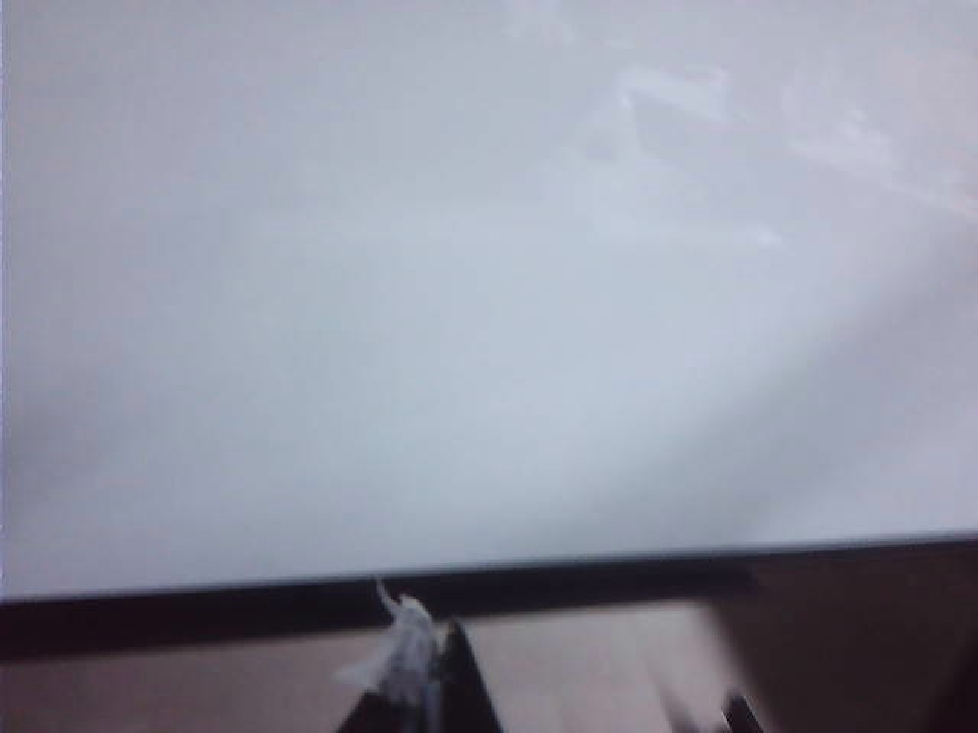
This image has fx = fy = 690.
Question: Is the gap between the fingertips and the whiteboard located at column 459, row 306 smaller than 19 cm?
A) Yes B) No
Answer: B

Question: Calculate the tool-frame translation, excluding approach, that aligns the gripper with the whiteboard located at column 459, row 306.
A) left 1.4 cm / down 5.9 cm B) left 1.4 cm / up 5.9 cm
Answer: A

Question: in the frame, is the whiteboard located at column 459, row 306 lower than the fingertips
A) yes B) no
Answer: B

